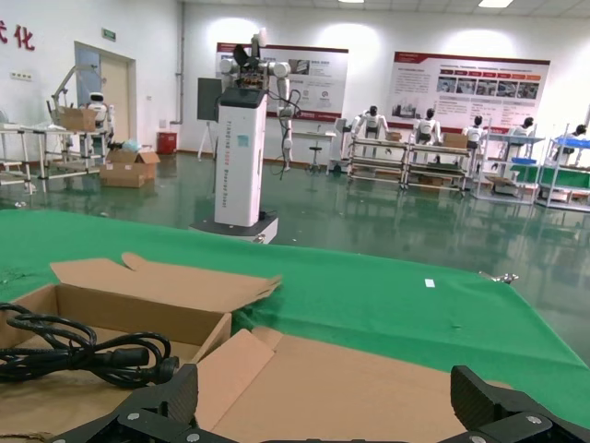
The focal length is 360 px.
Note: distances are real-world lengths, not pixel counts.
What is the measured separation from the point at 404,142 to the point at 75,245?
5.751 meters

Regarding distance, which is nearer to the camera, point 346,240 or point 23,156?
point 346,240

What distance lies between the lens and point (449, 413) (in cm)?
36.7

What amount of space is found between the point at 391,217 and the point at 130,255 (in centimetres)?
384.1

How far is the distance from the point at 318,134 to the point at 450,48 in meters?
2.608

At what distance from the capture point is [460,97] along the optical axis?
241.66 inches

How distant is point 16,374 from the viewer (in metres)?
0.368

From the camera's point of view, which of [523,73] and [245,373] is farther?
[523,73]

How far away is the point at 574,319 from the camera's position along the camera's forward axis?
227.1 centimetres

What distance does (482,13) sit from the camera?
5803mm

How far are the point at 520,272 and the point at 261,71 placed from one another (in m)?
2.573

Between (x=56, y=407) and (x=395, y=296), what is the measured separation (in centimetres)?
49.7

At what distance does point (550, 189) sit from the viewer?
514.5 cm

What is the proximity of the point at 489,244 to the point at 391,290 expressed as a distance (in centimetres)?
339.9

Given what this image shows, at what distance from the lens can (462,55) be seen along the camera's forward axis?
19.647ft

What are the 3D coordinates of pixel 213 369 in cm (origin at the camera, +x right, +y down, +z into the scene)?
(-8.0, 14.0, 34.4)

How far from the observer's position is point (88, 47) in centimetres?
539.5

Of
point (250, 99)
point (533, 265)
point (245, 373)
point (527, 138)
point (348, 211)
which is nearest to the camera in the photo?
point (245, 373)

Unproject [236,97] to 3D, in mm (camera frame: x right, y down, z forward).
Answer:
(-414, -863, 2467)

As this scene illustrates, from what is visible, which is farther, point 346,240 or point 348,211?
point 348,211

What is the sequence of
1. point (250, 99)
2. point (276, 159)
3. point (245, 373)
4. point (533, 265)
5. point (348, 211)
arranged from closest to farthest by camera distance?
point (245, 373), point (250, 99), point (533, 265), point (348, 211), point (276, 159)

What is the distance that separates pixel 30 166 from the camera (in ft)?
14.986

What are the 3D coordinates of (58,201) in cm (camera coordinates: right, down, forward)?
(-258.2, -23.8, 387.4)
